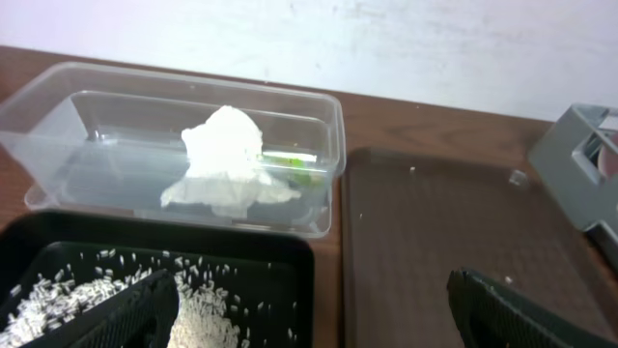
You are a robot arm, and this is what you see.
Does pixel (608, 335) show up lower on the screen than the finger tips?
Yes
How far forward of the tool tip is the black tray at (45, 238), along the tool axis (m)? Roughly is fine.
0.17 meters
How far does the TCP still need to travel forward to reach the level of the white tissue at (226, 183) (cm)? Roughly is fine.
20 centimeters
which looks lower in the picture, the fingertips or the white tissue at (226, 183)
The fingertips
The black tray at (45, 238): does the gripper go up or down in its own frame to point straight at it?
Down
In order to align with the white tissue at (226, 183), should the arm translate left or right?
Left
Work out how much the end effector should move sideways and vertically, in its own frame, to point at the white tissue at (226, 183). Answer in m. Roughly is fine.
Left by 0.08 meters; down by 0.07 meters
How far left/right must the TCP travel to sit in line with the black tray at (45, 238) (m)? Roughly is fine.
Left by 0.26 meters
